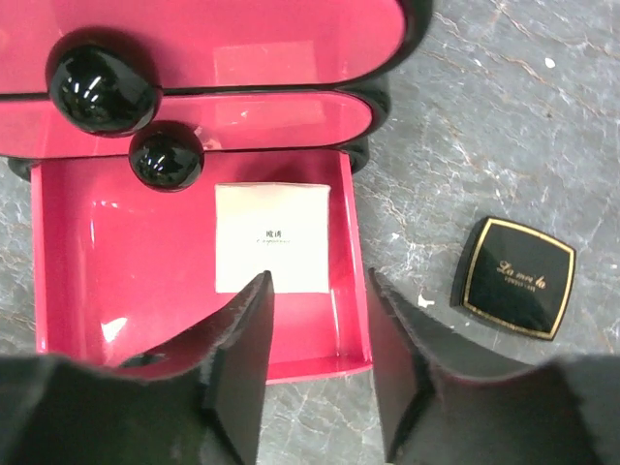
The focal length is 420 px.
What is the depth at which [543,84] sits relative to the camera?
29.8 centimetres

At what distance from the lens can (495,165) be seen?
285mm

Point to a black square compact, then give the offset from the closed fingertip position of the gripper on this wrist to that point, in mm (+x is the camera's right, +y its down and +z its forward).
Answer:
(516, 277), offset (123, 10, 102)

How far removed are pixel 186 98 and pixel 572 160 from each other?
26.5cm

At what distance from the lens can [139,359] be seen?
0.076 m

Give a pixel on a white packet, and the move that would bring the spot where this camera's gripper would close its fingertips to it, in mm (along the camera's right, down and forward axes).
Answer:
(269, 237), offset (-24, -15, 65)

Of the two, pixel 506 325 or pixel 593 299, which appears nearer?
pixel 506 325

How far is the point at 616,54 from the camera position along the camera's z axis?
0.305 m

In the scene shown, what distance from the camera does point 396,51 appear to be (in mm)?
134

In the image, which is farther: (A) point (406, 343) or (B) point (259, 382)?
(B) point (259, 382)

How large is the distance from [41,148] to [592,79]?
356mm

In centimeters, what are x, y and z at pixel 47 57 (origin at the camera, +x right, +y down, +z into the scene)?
(-7.7, -5.2, 12.6)

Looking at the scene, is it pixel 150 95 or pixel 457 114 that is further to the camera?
pixel 457 114

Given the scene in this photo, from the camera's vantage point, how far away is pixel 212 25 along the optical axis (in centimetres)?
11.6

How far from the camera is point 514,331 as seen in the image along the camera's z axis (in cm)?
24.8

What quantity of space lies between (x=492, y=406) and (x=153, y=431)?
40mm

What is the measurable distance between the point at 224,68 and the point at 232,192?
8.3 cm

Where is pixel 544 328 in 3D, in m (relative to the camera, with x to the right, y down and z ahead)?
(0.142, 0.058, 0.247)

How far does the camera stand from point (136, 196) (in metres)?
0.262
